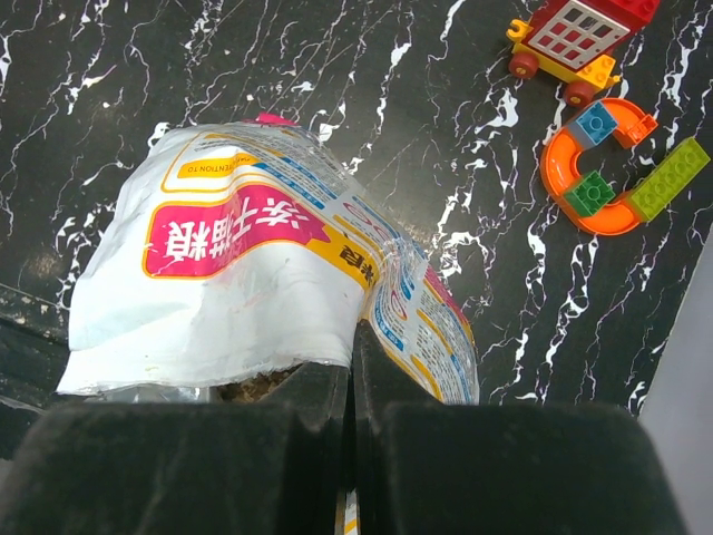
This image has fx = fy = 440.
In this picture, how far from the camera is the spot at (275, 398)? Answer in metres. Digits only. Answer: 0.082
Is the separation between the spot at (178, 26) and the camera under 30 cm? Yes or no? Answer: no
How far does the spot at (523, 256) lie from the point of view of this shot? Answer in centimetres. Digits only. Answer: 45.2
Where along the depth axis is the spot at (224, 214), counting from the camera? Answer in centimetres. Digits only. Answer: 17.0
